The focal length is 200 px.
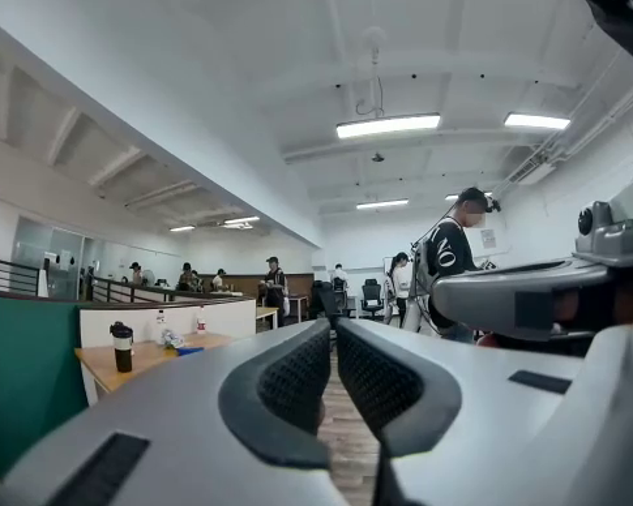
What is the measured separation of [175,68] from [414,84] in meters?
2.75

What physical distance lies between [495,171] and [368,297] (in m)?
4.56

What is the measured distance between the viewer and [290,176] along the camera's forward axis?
3.60 meters

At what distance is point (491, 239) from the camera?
450.8 cm

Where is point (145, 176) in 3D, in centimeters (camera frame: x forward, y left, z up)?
(354.5, 400.1, 162.4)

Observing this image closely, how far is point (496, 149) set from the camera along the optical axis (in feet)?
8.94

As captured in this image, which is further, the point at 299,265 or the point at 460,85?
the point at 299,265

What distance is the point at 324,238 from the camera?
18.535 feet

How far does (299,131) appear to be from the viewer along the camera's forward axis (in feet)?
9.15

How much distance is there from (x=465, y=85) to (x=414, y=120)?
132.9 centimetres

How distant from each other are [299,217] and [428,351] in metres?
4.05

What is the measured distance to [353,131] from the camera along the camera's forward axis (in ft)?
6.08

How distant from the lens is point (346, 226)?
18.180 ft

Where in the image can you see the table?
(157,354)

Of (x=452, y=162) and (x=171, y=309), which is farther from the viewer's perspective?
(x=452, y=162)

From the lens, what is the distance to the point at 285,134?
2.87 metres

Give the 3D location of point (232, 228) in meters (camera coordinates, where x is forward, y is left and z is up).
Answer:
(5.861, 2.603, 0.708)

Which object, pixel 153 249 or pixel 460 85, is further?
pixel 153 249
